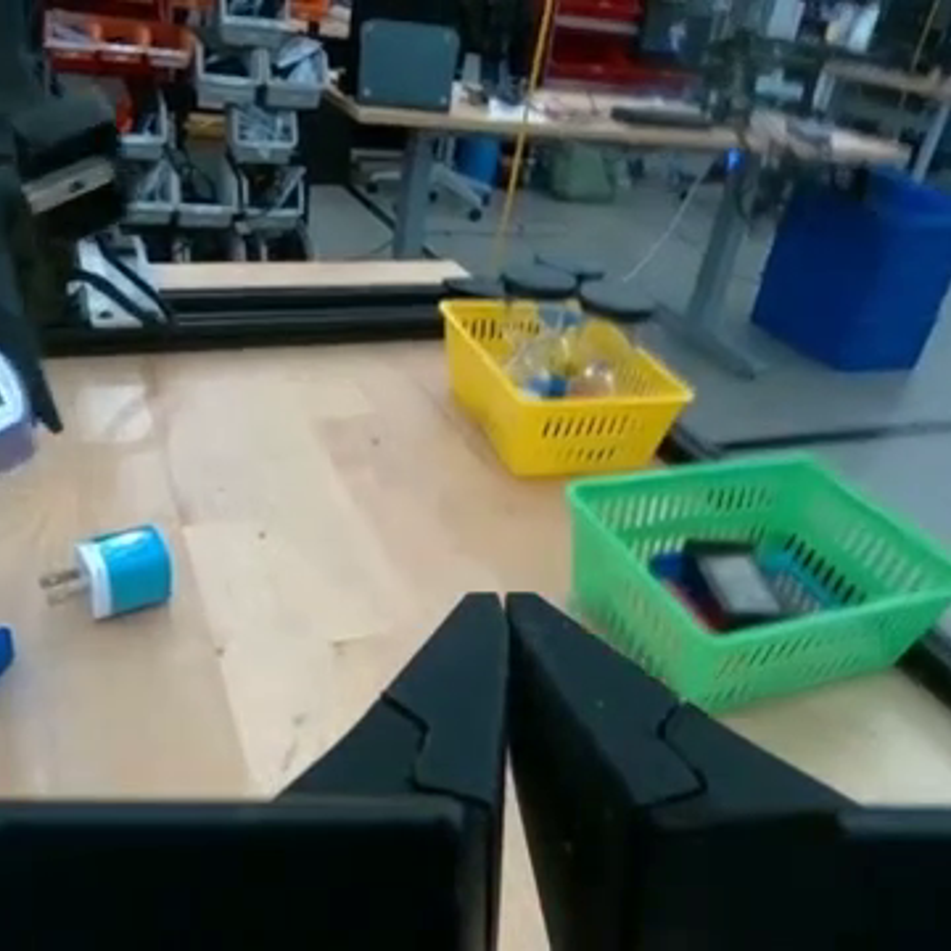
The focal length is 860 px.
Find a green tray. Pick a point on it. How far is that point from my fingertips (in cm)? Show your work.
Where the fingertips would meet: pixel (500, 631), depth ≈ 10.9 cm
Green tray: pixel (772, 500), depth ≈ 44.6 cm
Forward = object depth - fingertip depth = 44.6 - 10.9 = 33.7 cm
Right of the fingertips ≈ 17.4 cm
Down from the fingertips ≈ -1.0 cm
Distance = √(forward² + right² + down²) = √(33.7² + 17.4² + (-1.0)²) = 37.9 cm
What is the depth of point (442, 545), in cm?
44.3
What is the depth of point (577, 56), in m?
3.768
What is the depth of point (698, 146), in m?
2.326
